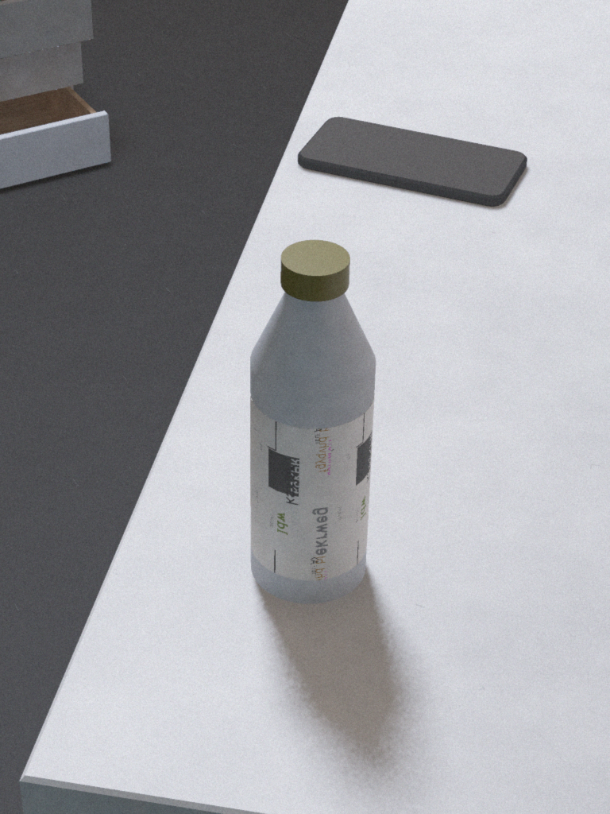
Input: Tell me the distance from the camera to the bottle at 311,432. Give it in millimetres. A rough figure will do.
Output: 749
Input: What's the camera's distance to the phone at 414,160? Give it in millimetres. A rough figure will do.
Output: 1155
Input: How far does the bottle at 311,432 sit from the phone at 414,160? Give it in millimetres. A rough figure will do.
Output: 450
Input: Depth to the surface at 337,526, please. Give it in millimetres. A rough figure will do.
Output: 785
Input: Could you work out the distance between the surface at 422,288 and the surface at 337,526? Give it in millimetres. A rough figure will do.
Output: 290
